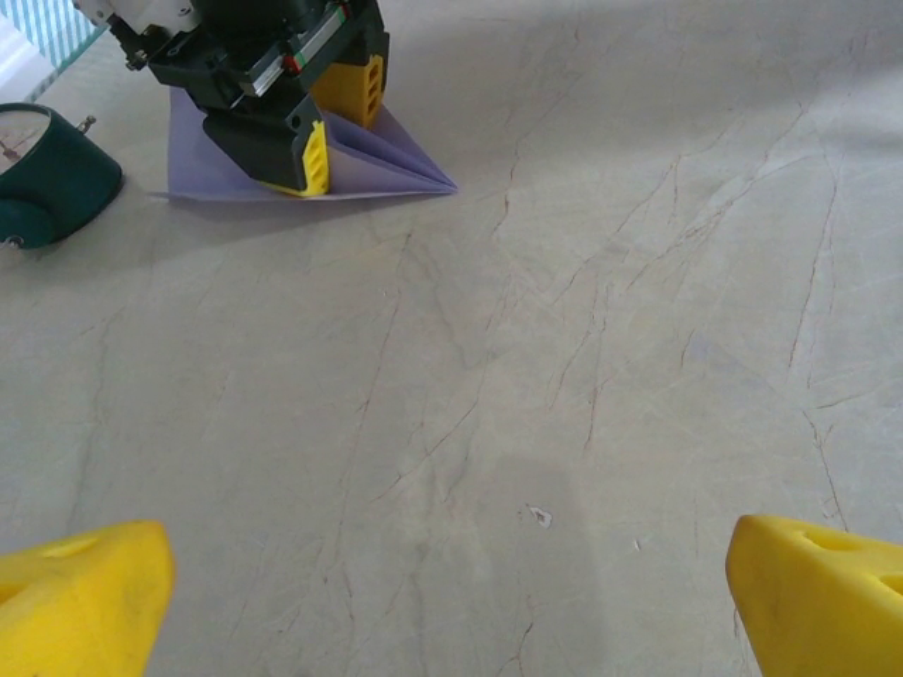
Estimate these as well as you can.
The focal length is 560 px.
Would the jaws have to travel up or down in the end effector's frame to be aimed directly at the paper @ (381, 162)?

Up

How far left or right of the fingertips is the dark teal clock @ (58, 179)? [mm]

Left: 244 millimetres

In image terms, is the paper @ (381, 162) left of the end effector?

Yes

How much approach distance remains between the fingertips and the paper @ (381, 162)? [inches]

9.9 inches

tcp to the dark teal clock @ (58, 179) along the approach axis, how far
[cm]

28.9 centimetres

